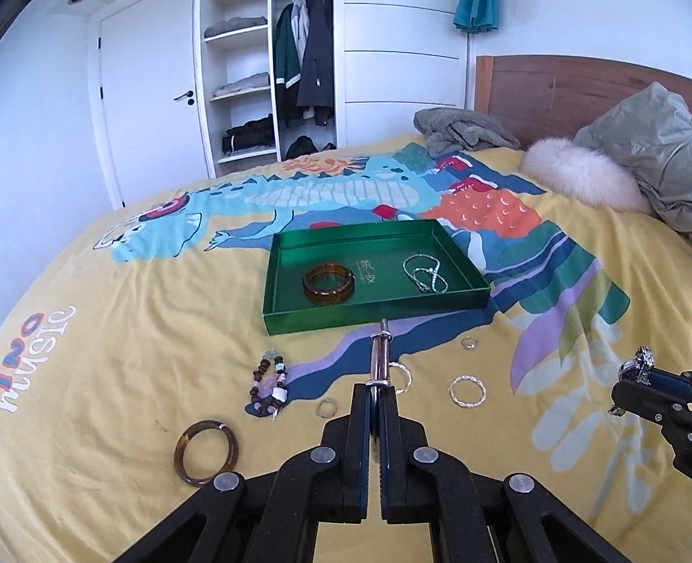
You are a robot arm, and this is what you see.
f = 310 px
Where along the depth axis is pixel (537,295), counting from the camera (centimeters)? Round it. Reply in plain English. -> Looking through the camera, pixel (537,295) is about 40cm away.
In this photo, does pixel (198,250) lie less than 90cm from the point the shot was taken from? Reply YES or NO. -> YES
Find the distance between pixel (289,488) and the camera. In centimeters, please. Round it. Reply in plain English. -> From the viewpoint of this photo, pixel (289,488) is 6cm away.
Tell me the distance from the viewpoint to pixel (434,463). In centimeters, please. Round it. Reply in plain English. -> From where the picture was taken, pixel (434,463) is about 6cm away.
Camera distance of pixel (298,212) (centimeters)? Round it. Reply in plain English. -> The camera is separated from pixel (298,212) by 69cm.
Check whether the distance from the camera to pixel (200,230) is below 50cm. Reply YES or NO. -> NO
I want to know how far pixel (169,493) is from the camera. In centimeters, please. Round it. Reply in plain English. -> The camera sees pixel (169,493) at a depth of 21cm.
